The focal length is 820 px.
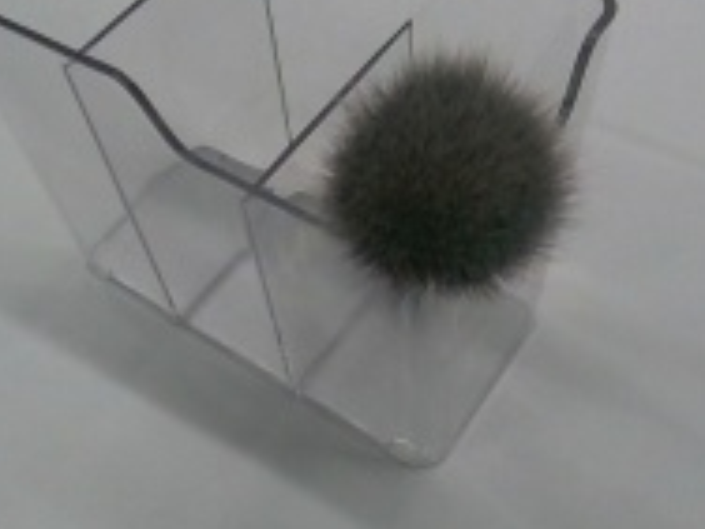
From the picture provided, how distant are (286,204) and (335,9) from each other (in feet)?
0.22

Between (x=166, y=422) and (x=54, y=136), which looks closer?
(x=54, y=136)

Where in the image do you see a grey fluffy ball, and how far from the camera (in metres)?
[451, 170], 0.089 metres

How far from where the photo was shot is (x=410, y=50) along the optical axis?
186 mm

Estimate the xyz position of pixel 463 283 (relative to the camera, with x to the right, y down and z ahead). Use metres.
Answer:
(0.012, 0.002, 0.092)

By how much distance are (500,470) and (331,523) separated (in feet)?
0.14

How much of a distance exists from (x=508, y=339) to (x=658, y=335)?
0.146ft

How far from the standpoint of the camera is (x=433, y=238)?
8.9 centimetres

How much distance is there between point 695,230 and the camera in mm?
242

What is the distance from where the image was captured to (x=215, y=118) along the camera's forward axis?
21.3 centimetres

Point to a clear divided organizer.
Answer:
(286, 148)

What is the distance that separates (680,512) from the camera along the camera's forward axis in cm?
19.5

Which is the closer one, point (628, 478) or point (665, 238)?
point (628, 478)

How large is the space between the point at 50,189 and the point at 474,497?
0.446 ft

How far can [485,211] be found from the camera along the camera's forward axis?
0.09 m

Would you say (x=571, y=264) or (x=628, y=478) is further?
(x=571, y=264)

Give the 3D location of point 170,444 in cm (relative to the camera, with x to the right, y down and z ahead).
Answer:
(-4.9, 4.8, 21.1)

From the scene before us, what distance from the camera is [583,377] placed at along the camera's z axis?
0.22 metres

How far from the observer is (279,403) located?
217mm
